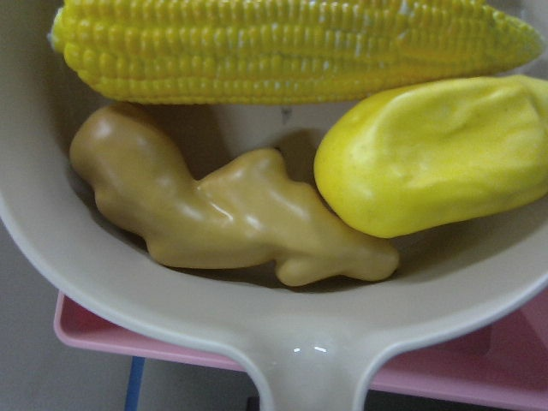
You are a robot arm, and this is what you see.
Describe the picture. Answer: A pale pan with a handle holds a toy corn cob, a tan ginger-shaped object and a smooth yellow object, with a pink tray beneath it.
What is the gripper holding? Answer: Nothing; no gripper is clearly visible.
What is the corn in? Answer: The corn is in a pale pan-shaped container with a handle.
Depth to the point at x=307, y=207, please. Give it in cm. Answer: About 15.4 cm
What's the 3D distance the point seen at x=307, y=369 to the point at x=307, y=207, in cm? Answer: About 5.8 cm
Give me the depth of the point seen at x=307, y=369. Give it in cm. Answer: About 12.9 cm
